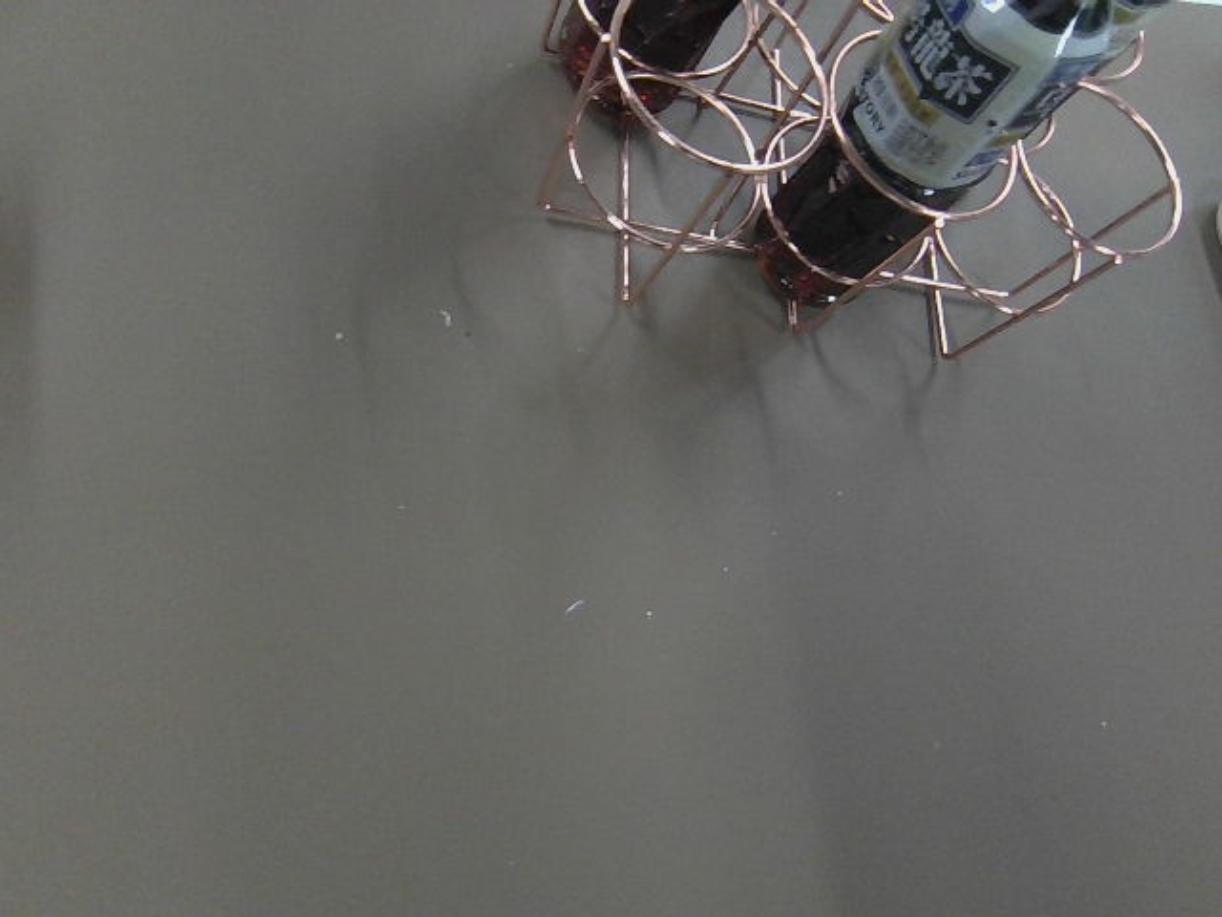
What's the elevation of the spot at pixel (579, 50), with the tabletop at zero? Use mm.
around 29 millimeters
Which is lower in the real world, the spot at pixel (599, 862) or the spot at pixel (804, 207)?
the spot at pixel (599, 862)
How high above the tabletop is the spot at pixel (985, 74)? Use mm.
around 159 millimeters
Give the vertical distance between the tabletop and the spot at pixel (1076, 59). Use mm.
around 175 millimeters
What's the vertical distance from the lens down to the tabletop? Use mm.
around 361 millimeters
